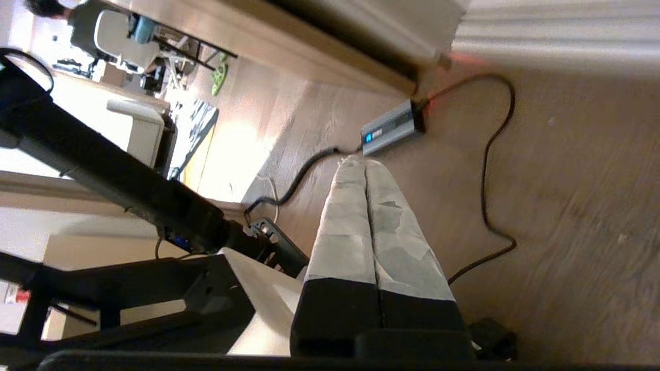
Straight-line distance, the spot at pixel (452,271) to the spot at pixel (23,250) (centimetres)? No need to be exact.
Roughly 156 centimetres.
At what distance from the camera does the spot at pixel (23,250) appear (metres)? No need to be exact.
Roughly 1.27 metres.
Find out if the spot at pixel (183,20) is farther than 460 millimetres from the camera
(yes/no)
Yes.
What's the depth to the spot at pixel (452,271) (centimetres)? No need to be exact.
Roughly 80 centimetres.
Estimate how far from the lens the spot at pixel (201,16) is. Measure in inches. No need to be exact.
Roughly 34 inches.
